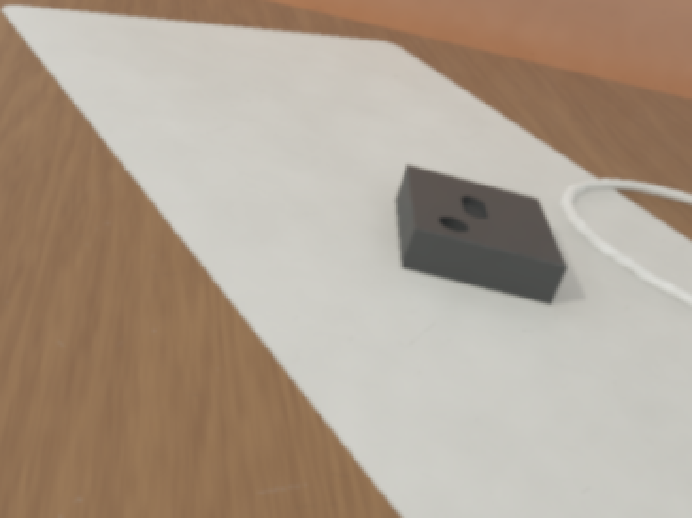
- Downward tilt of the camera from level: 28 degrees
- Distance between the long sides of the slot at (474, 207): 1.3 cm
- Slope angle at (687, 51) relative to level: 90 degrees
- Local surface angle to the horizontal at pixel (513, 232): 0 degrees
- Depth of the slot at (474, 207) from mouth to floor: 0.5 cm
